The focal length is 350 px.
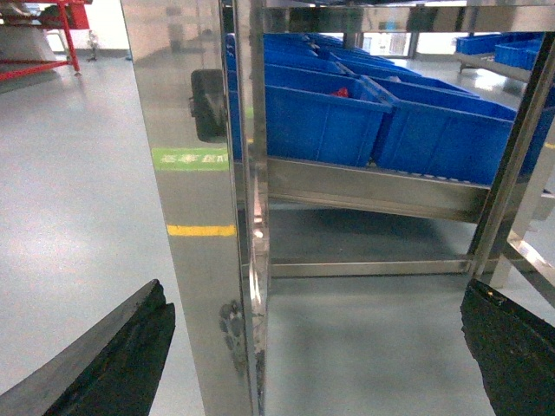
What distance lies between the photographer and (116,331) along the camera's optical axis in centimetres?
7.5

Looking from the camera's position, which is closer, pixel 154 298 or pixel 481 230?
pixel 154 298

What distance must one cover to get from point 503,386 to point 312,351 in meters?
0.713

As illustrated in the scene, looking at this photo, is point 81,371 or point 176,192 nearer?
point 81,371

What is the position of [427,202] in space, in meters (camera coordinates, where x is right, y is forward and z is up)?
(0.362, 0.878, 0.031)

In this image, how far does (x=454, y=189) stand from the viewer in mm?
860

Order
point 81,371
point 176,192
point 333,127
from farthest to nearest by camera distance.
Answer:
point 333,127 → point 176,192 → point 81,371

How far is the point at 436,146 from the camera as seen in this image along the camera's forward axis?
862mm

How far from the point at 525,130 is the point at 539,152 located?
6.8cm

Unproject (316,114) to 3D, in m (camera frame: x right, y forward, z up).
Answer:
(0.076, 0.800, 0.229)

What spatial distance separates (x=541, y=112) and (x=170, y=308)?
2.689 feet

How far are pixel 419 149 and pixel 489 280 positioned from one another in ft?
1.207

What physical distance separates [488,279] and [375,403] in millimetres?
437

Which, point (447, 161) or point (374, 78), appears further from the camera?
point (374, 78)

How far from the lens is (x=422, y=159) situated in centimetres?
87.8

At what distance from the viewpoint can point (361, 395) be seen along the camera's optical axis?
666 millimetres

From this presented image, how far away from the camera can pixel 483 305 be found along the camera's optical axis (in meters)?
0.090

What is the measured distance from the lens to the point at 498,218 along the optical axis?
0.814 m

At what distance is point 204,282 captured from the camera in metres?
0.192

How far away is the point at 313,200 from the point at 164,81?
0.733 m

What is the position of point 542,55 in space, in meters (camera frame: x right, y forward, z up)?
(0.505, 0.674, 0.310)

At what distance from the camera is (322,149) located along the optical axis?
33.39 inches

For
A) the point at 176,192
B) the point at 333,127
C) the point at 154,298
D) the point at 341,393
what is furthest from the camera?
the point at 333,127
